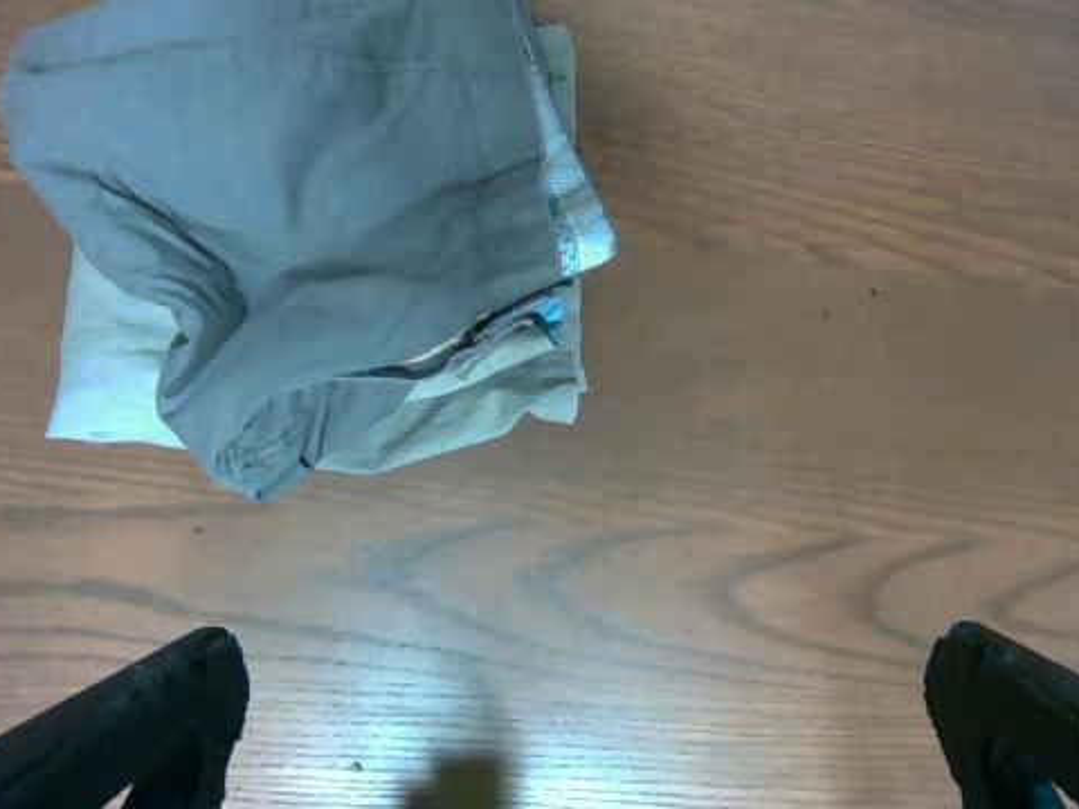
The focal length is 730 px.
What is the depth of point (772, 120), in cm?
49.8
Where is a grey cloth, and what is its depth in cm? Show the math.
Pixel: (277, 149)
Edges: (118, 283), (524, 50)
Apparent size = sqrt((524 - 118)^2 + (283 - 50)^2) = 468 px
True size ≈ 24.6 cm
Distance from the camera = focal length * true size / apparent size = 730 * 24.6 / 468 = 38.4 cm
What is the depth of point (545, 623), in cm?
44.0
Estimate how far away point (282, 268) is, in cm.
40.9
